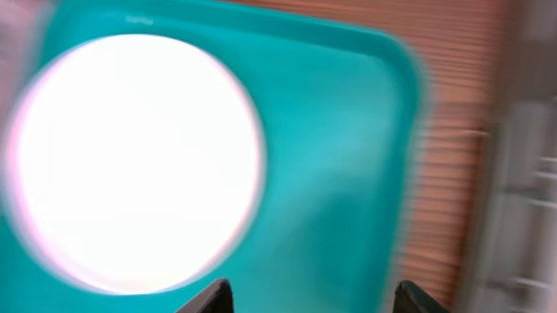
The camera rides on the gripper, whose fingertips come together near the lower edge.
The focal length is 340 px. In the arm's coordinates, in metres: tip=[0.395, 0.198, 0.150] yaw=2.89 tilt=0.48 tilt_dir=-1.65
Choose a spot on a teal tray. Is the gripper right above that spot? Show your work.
Teal tray: at (328, 72)
Spot straight below the gripper: (331, 232)
Offset right in the picture ~ -0.002 m
Offset up in the picture ~ 0.117 m
Picture right, in the arm's axes = (cos(yaw), sin(yaw)) = (cos(2.89), sin(2.89)) = (-0.969, 0.249)
Picture up, in the arm's axes = (-sin(yaw), cos(yaw)) = (-0.249, -0.969)
Move = offset right * picture right + offset up * picture up = -0.002 * (-0.969, 0.249) + 0.117 * (-0.249, -0.969) = (-0.027, -0.114) m
Target = tip + move = (0.395, 0.198) + (-0.027, -0.114) = (0.368, 0.084) m
Distance to move = sqrt((-0.027)**2 + (-0.114)**2) = 0.117 m
Lined up (within 0.02 m)? 0.117 >= 0.02, so no
